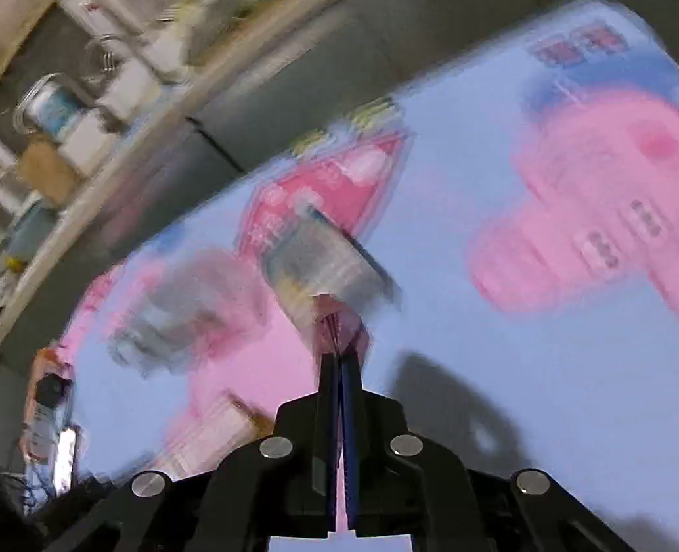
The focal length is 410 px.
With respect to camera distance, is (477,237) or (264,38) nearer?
(477,237)

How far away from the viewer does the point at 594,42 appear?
24.5 centimetres

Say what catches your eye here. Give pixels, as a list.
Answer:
- thin pink foil wrapper (335,321)

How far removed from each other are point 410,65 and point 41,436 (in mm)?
1003

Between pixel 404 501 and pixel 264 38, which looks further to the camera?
pixel 264 38

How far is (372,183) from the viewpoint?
33.9cm

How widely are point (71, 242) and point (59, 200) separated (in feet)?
2.083

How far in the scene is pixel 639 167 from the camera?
7.22 inches

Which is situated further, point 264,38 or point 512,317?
point 264,38

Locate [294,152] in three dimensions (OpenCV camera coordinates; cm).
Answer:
(-5.5, -15.3, 48.2)

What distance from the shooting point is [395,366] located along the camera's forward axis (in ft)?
0.757

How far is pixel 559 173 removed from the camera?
222mm

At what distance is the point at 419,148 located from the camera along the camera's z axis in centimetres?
32.5

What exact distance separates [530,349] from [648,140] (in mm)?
153

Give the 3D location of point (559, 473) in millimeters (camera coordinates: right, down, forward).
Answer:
(97, 88, 144)

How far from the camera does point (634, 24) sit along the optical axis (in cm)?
22.2

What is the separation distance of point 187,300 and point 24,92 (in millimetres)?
1508

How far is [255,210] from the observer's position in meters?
0.455
